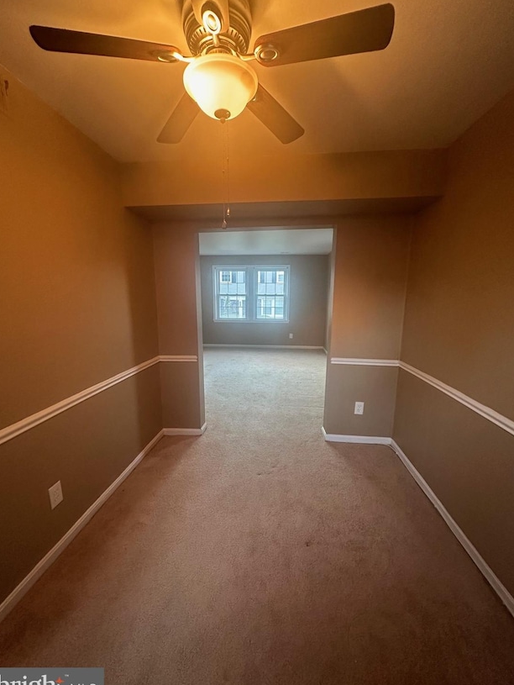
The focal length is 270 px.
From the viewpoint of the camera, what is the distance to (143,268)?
7.60 feet

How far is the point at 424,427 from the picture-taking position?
2000 mm

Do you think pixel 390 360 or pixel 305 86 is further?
pixel 390 360

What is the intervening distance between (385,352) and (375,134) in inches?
65.1

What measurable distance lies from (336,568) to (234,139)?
260 centimetres

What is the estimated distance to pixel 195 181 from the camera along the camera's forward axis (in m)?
1.99

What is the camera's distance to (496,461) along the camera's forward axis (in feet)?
4.39

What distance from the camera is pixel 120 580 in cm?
133

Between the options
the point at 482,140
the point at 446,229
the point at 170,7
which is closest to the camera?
the point at 170,7

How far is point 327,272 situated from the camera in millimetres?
6610

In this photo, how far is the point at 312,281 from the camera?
6.69 m

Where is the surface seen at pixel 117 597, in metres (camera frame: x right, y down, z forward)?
(-0.67, 1.22, 1.26)

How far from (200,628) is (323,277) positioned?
650cm

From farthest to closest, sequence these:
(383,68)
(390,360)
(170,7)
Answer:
(390,360), (383,68), (170,7)

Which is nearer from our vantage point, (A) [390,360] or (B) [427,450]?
(B) [427,450]

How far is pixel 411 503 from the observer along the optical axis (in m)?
1.86

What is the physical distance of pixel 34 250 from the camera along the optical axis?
4.33 ft

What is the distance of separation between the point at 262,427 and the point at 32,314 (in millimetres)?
2273

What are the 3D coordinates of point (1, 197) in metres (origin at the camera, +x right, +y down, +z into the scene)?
(-1.11, -0.63, 1.17)

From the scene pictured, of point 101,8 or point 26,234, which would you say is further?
point 26,234

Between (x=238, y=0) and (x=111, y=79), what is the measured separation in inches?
28.3

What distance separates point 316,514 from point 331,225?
2.28m

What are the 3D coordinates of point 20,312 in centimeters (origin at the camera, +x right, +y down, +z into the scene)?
(-111, -14, 125)
